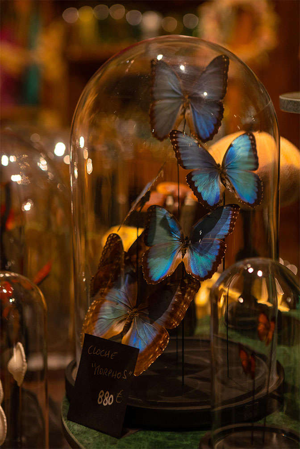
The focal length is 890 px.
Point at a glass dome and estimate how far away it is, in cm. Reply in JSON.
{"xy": [159, 178], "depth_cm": 100.6}
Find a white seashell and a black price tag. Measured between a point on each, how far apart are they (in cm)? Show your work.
White seashell: at (18, 363), depth: about 100.5 cm
Black price tag: at (102, 385), depth: about 96.3 cm
Offset across the image: about 10.0 cm
Depth offset = 100.5 - 96.3 = 4.2 cm
Distance = sqrt(offset across the image^2 + depth offset^2) = sqrt(10.0^2 + 4.2^2) = 10.8 cm
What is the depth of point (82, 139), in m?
1.055
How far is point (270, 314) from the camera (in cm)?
88.3
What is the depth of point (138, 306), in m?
0.971
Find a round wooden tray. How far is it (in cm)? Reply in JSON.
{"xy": [195, 395], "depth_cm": 97.8}
